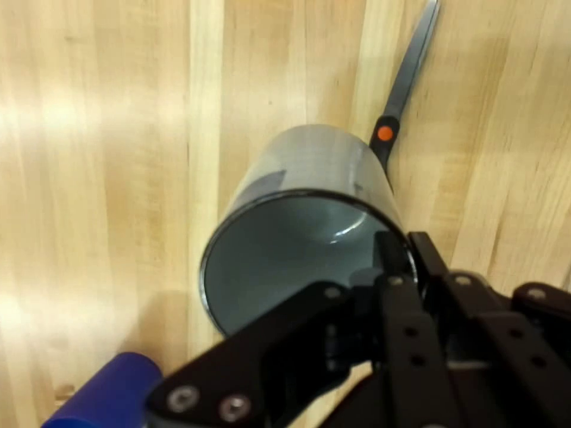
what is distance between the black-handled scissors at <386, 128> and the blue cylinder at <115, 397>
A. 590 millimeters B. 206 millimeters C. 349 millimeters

C.

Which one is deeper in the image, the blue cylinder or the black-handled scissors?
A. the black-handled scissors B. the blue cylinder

B.

